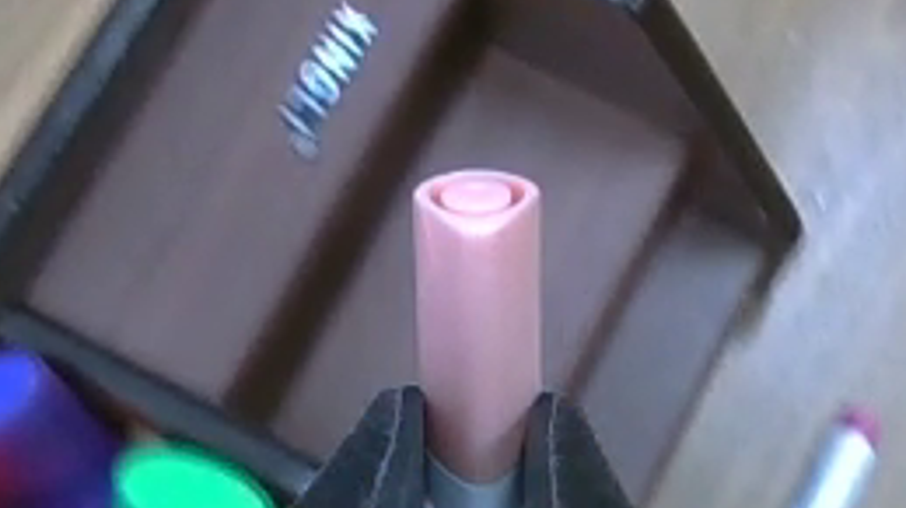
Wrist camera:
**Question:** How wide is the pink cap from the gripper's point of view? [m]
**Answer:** About 0.012 meters.

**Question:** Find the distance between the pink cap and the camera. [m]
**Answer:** About 0.136 meters.

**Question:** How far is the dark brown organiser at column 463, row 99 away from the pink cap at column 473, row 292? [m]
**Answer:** About 0.154 meters.

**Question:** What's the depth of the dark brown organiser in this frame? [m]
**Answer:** About 0.285 meters.

